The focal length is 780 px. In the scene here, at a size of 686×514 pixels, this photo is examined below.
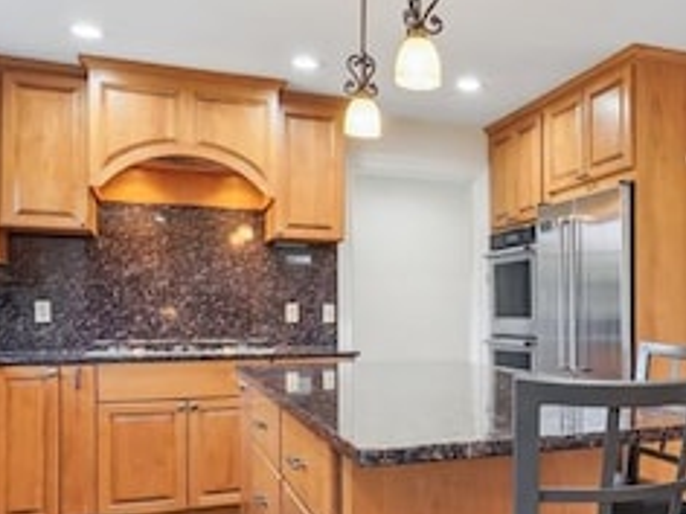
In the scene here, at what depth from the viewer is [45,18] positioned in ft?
12.5

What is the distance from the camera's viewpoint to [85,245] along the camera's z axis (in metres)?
4.74

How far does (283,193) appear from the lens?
15.0 ft

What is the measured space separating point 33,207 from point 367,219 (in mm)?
2020

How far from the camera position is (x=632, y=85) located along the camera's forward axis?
354cm

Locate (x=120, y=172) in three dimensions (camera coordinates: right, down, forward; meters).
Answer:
(-1.08, -0.42, 4.44)

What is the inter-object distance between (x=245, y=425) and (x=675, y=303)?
2035 millimetres

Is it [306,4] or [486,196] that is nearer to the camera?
[306,4]

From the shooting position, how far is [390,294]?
5.48 m

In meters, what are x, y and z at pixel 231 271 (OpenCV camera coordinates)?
(-0.60, 0.10, 4.88)

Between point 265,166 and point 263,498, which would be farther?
point 265,166

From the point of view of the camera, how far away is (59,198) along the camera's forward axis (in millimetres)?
4404

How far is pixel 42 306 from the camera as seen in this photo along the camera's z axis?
4.66 metres

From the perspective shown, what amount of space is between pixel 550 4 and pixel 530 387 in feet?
8.17

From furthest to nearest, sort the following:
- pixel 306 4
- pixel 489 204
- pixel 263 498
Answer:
pixel 489 204 → pixel 306 4 → pixel 263 498

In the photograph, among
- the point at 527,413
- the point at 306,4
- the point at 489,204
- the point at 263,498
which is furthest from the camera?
the point at 489,204

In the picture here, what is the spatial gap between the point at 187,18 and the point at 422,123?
6.32ft

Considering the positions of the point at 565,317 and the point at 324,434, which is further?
the point at 565,317

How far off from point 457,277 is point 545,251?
1401mm

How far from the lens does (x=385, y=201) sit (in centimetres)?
552

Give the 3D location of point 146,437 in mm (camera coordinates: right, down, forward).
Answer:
(-906, 896, 4074)

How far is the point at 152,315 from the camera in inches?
188

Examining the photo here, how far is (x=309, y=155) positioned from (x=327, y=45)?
91 centimetres
